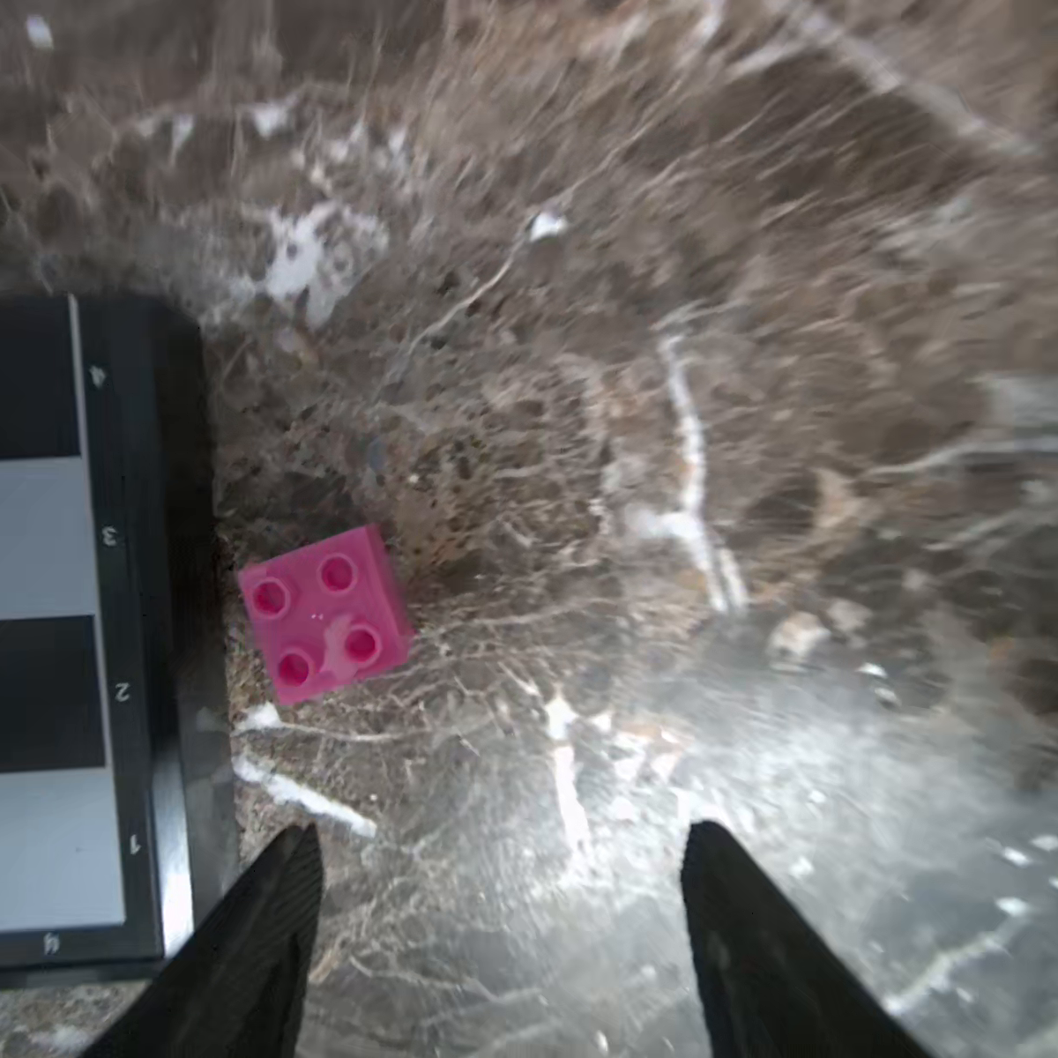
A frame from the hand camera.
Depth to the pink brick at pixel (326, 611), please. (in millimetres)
136 millimetres.
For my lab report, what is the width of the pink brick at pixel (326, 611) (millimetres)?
34 millimetres.
